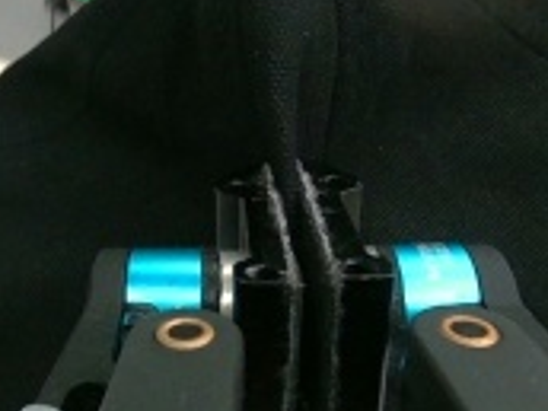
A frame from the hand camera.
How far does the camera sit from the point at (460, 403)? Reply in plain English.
Estimated at 6.5 centimeters.

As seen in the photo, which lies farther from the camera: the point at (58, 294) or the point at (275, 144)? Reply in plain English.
The point at (58, 294) is the more distant one.

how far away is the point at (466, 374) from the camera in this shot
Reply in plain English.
Roughly 6.8 centimeters.

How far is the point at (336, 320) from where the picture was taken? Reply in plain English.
I'd say 8.6 centimeters.

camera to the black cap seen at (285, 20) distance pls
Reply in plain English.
Estimated at 13.0 centimeters.

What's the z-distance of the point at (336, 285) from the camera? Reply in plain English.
About 8.5 centimeters.

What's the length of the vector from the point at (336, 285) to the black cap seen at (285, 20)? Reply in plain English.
About 6.3 centimeters apart.

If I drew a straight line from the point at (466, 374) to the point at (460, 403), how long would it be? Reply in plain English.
It's about 0.4 centimeters.

